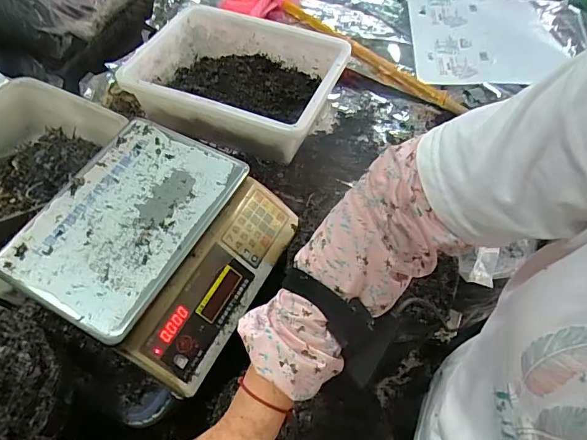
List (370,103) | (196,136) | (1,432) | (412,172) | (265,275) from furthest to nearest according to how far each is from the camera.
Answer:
(370,103) → (196,136) → (265,275) → (1,432) → (412,172)

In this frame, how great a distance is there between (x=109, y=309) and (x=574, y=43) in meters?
1.17

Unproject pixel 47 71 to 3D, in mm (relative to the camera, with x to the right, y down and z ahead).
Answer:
(-682, -410, 1163)

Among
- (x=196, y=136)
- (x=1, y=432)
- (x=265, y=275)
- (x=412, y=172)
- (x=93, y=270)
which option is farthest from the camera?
(x=196, y=136)

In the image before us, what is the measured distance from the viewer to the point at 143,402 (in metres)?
0.60

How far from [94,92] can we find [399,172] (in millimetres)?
847

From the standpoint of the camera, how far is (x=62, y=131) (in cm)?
91.4

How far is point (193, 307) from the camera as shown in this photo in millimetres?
609

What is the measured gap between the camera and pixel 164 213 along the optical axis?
62.5 cm

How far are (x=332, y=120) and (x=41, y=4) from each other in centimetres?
71.7

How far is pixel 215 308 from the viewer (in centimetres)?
62.6

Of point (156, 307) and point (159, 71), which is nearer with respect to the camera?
point (156, 307)

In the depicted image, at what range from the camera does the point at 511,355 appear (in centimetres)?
29.6

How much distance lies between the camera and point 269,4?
3.523 ft

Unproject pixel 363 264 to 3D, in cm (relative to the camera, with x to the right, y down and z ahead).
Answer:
(5.4, 3.5, 33.4)

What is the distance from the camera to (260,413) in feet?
1.06

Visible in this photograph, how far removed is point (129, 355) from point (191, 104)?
1.385ft

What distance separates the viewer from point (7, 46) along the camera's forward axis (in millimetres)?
1109

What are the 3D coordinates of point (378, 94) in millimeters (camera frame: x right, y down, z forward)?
(187, -275, 944)

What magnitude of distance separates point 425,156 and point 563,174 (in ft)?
0.29

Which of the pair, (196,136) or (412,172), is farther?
(196,136)

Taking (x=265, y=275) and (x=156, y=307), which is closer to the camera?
(x=156, y=307)

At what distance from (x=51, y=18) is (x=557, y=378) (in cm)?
117.2
